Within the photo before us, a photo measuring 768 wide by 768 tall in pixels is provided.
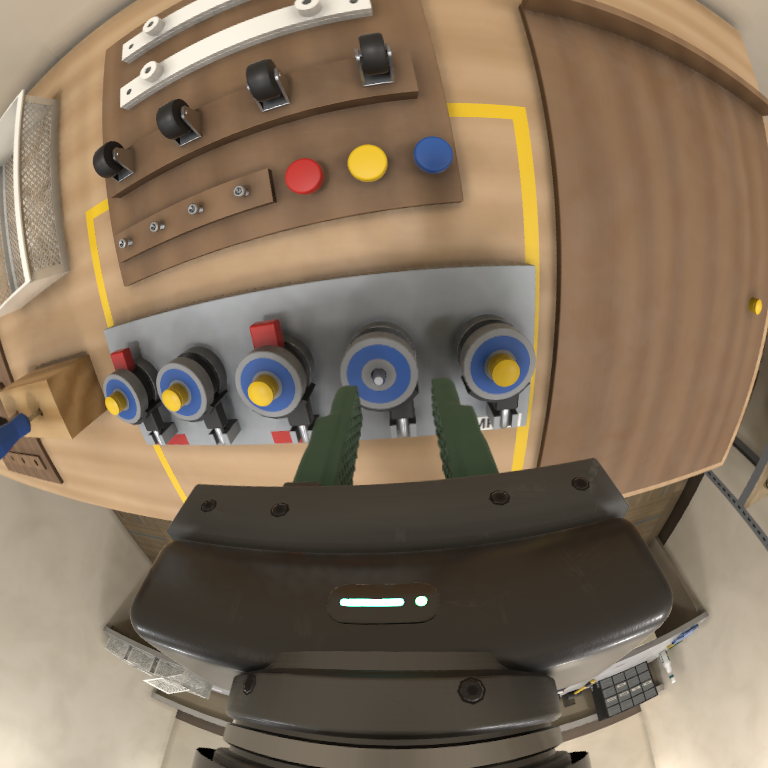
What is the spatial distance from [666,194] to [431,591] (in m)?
0.331

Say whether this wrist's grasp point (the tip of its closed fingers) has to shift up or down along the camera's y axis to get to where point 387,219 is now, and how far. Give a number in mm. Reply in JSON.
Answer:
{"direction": "up", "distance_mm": 125}

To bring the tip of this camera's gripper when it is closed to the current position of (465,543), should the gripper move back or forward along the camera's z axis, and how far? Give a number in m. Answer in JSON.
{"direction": "back", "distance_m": 0.105}

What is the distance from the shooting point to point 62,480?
376mm

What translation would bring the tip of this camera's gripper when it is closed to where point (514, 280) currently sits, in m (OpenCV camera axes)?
(0.087, -0.081, 0.049)

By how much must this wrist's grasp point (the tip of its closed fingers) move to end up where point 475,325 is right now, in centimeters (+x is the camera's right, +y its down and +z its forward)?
(5.7, -4.8, 5.2)

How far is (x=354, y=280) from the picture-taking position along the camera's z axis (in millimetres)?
218

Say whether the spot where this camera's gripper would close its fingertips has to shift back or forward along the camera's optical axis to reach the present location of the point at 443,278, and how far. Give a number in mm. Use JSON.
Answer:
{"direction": "forward", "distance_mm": 52}

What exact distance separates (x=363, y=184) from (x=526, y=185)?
0.393ft

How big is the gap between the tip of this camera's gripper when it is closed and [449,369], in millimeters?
94

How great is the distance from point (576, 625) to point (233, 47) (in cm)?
34.2

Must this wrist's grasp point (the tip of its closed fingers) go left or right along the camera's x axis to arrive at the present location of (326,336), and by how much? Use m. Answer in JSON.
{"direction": "left", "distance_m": 0.048}

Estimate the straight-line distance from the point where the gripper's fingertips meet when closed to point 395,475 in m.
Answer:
0.169

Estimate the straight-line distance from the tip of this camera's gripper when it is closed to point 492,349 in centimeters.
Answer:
7.6

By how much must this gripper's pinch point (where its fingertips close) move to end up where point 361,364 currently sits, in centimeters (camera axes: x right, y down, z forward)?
(-2.0, -2.0, 4.1)

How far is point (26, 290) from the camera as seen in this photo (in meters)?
0.186

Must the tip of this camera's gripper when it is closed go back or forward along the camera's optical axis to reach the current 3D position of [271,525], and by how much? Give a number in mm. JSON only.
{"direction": "back", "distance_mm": 98}

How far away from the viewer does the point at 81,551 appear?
1.256 m

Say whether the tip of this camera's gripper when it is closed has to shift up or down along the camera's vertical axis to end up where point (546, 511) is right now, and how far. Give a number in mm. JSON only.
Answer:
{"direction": "down", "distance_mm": 20}

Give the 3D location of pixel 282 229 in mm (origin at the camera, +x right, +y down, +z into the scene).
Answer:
(-73, -111, 210)
